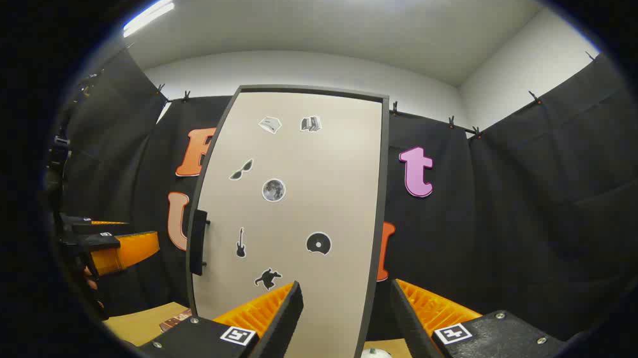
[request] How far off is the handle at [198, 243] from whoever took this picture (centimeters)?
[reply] approximately 33.7 centimeters
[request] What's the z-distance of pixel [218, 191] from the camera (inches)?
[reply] approximately 15.9 inches
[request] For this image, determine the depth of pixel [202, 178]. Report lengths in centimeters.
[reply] approximately 41.1 centimeters
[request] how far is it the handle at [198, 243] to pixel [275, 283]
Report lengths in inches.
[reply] approximately 7.1 inches
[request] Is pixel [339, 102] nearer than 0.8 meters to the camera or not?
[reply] yes
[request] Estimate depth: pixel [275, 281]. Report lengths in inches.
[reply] approximately 13.7 inches
